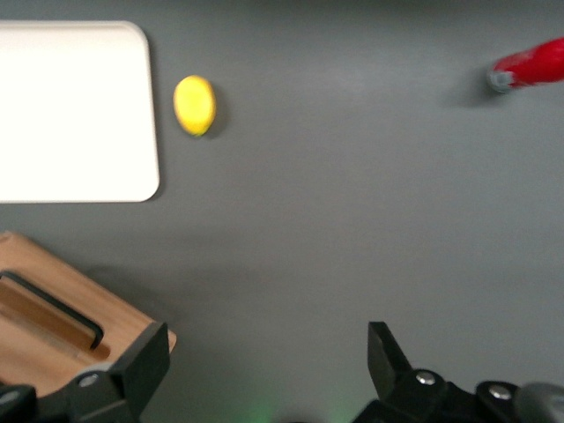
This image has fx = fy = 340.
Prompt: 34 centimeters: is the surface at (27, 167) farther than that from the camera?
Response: Yes

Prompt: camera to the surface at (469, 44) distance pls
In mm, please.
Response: Somewhere near 515 millimeters.

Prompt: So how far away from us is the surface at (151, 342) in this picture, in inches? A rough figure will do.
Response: It's 5 inches away.

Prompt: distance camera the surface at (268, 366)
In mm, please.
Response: It's about 638 millimeters away.

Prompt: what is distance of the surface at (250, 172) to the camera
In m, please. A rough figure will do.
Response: The depth is 0.56 meters.

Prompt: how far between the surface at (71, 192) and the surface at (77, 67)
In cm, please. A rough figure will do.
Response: approx 20 centimeters

